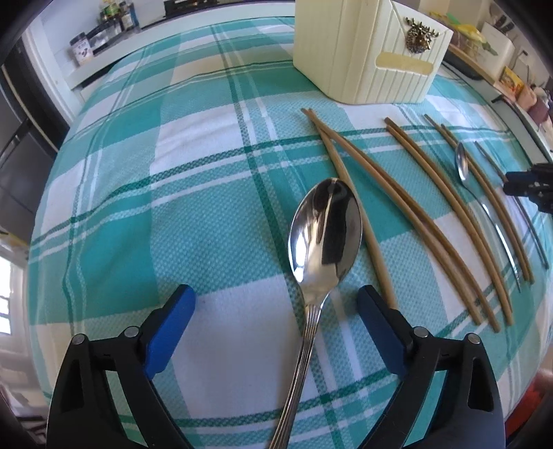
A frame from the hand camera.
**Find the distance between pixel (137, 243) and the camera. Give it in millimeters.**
123 mm

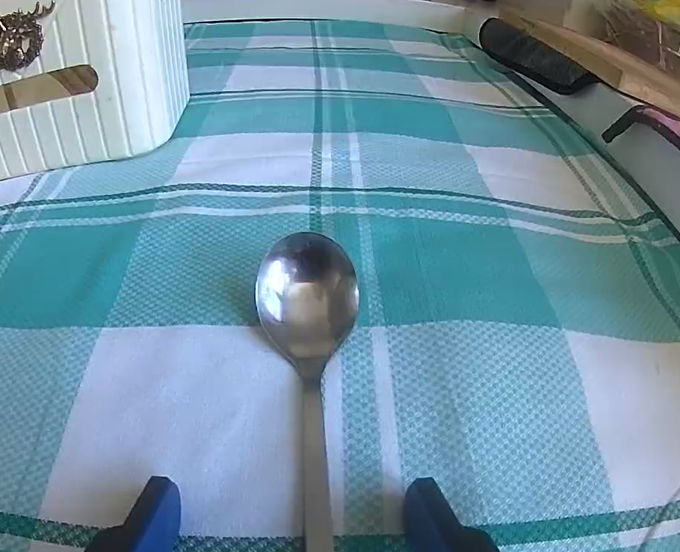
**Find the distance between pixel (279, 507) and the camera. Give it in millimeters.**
109 mm

